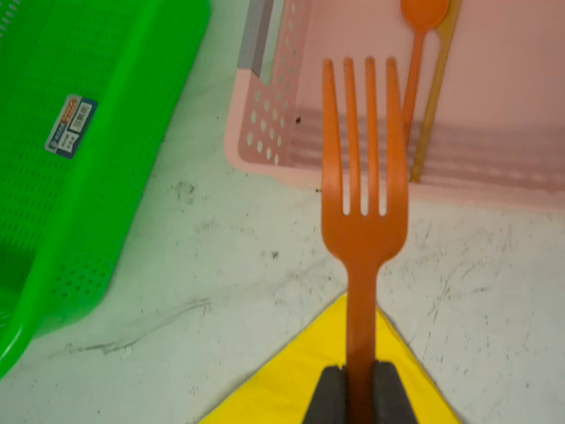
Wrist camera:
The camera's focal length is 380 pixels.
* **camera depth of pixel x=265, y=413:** 29.1cm
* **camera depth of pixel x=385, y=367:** 9.0cm
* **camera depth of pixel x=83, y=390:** 34.6cm
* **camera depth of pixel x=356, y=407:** 8.8cm
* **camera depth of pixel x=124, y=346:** 34.1cm
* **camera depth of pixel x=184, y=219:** 34.2cm
